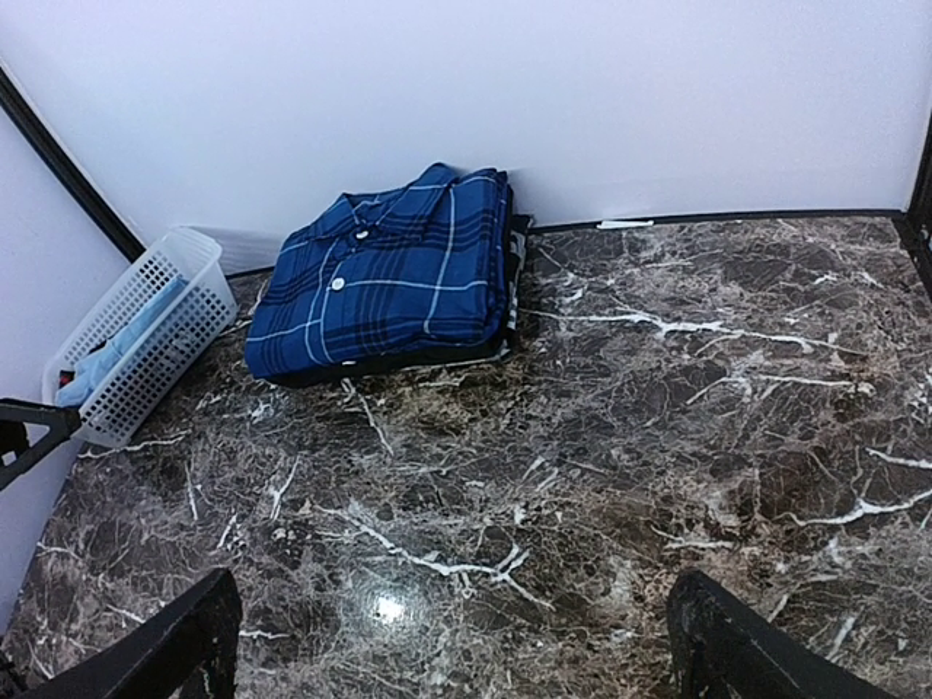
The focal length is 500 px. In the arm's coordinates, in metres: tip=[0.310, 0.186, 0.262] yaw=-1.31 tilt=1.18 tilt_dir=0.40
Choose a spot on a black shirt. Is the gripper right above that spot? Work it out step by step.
Black shirt: at (382, 363)
Where the gripper would land: (579, 669)
Gap right in the image ≈ -0.139 m
Gap up in the image ≈ 0.265 m
Image right, in the arm's axes = (cos(yaw), sin(yaw)) = (cos(-1.31), sin(-1.31)) = (0.258, -0.966)
Image up, in the arm's axes = (-sin(yaw), cos(yaw)) = (0.966, 0.258)
Move = gap right × image right + gap up × image up = -0.139 × (0.258, -0.966) + 0.265 × (0.966, 0.258) = (0.220, 0.203) m
Target = tip + move = (0.310, 0.186) + (0.220, 0.203) = (0.530, 0.389) m
Distance to move = √(0.220² + 0.203²) = 0.299 m
Lined up (within 0.02 m)? 0.299 ≥ 0.02, so no
